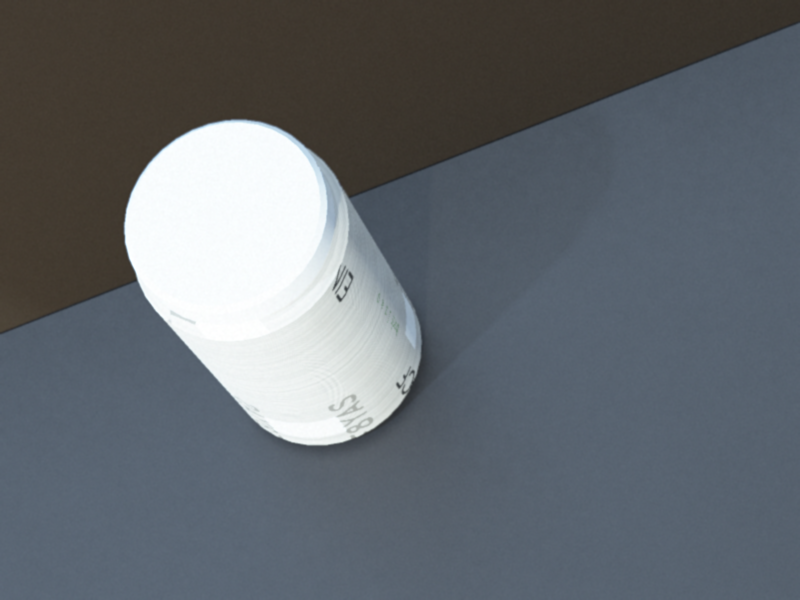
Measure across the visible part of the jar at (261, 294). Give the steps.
True size ≈ 7.7 cm
Edge pixels: (196, 353), (355, 212)
Apparent size = √((355 - 196)² + (353 - 212)²) = 213 px
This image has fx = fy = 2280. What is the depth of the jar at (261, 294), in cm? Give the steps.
Distance from the camera = focal length · true size / apparent size = 2280 · 7.7 / 213 = 82.4 cm
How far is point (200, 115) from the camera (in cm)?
147.8
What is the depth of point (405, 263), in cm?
92.4
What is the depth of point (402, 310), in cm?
87.2
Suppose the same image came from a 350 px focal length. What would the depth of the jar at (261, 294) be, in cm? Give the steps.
Distance from the camera = focal length · true size / apparent size = 350 · 7.7 / 213 = 12.7 cm
